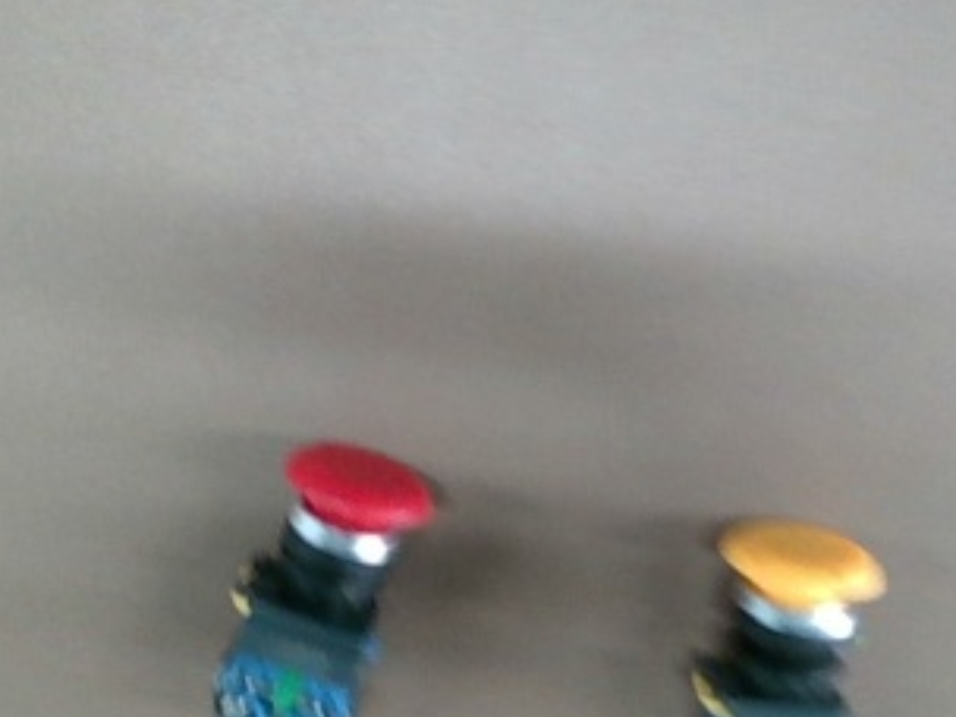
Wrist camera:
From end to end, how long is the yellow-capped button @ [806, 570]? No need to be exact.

I'd guess 4 cm.

